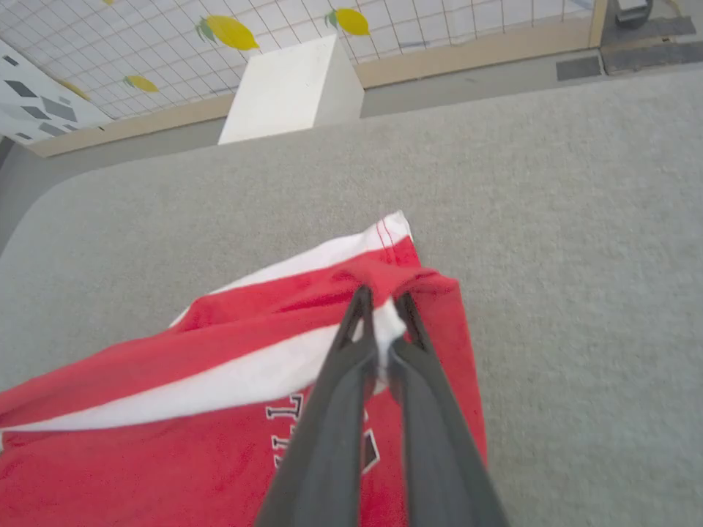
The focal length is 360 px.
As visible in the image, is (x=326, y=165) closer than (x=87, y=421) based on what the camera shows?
No

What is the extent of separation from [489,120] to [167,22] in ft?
2.449

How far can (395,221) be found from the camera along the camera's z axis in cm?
20.0

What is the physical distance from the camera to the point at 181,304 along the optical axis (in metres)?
0.249

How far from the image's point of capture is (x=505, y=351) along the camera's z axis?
15.8 cm

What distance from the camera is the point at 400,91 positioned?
71.4 cm

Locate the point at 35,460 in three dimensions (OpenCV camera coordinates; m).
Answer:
(-0.188, 0.117, 0.214)

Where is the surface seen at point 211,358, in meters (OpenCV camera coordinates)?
(-0.068, 0.046, 0.179)

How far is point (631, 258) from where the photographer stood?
15.6 cm

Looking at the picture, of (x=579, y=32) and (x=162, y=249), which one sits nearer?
(x=162, y=249)

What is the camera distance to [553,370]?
5.90 inches

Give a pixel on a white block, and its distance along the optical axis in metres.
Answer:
[292, 91], 0.640 metres

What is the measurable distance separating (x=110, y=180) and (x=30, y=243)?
0.410 ft

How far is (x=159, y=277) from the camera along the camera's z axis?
27.1 centimetres

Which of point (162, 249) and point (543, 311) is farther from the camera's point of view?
point (162, 249)

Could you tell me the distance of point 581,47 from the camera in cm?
56.8

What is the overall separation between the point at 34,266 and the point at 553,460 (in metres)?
0.469

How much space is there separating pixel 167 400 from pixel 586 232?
0.731ft
